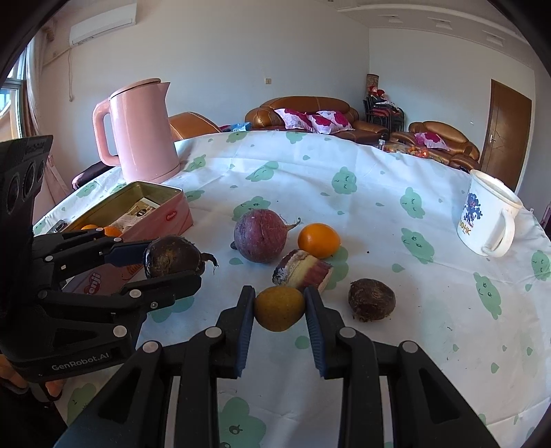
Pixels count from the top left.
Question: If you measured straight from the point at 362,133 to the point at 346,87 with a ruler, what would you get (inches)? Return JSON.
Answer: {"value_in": 52.7}

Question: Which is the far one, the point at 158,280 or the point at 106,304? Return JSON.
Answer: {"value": "point at 158,280"}

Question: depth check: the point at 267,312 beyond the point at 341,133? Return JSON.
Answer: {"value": false}

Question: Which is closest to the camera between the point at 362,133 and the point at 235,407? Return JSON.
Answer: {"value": "point at 235,407"}

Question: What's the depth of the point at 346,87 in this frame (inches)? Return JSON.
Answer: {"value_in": 119.8}

